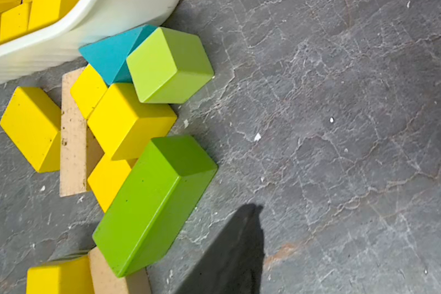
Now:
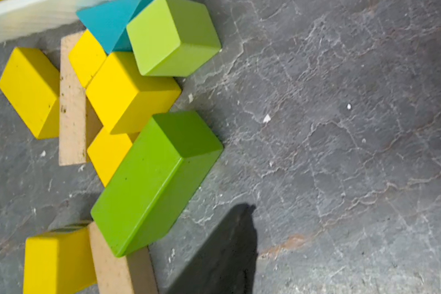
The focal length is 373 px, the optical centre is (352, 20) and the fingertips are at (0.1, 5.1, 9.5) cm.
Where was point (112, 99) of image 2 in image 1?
[112, 128]
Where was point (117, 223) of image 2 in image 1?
[117, 245]
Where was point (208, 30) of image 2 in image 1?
[202, 58]
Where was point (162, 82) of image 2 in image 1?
[160, 109]
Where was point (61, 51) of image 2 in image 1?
[62, 87]
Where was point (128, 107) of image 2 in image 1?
[128, 133]
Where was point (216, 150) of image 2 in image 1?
[210, 170]
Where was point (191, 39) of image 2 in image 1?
[187, 66]
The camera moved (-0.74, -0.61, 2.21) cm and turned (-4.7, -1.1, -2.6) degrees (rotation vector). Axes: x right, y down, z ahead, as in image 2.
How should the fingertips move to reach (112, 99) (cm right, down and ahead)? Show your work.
Same point in image 1: (112, 128)
Lens distortion: small, but non-square pixels can throw off triangulation
Depth ≈ 19.8 cm
Right of the camera ≈ -12.8 cm
Down from the camera ≈ 3.9 cm
Offset = (right, down, depth) - fingertips = (-12.8, 3.9, 19.8) - (0.1, 5.1, 9.5) = (-12.9, -1.2, 10.3) cm
Would closing now pinch that exact spot? no
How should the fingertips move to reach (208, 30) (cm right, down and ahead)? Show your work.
Same point in image 1: (202, 58)
Lens distortion: small
Without the rotation = (202, 58) rotated by (4.7, 1.1, 2.6) degrees = (210, 21)
Parallax in y = 21 - 30 = -9 px, too small to triangulate
Depth ≈ 20.9 cm
Right of the camera = (x - centre x) * depth / focal length = (208 - 352) * 20.9 / 373 = -8.1 cm
Down from the camera = (y - centre y) * depth / focal length = (30 - 20) * 20.9 / 373 = 0.6 cm
Offset = (right, down, depth) - fingertips = (-8.1, 0.6, 20.9) - (0.1, 5.1, 9.5) = (-8.2, -4.5, 11.4) cm
Would closing now pinch that exact spot? no
